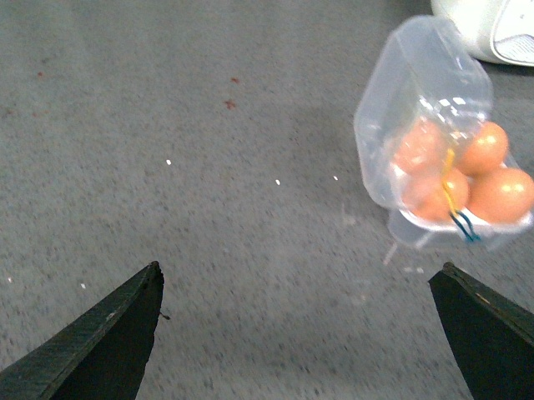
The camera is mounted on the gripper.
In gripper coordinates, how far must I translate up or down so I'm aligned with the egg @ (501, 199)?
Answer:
Down 39 mm.
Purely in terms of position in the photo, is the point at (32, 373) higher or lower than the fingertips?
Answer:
Lower.
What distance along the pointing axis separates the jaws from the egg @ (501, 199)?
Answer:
About 117 mm.
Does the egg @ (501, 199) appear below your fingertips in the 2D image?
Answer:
No.
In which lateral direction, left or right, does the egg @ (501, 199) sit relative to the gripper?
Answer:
Right.
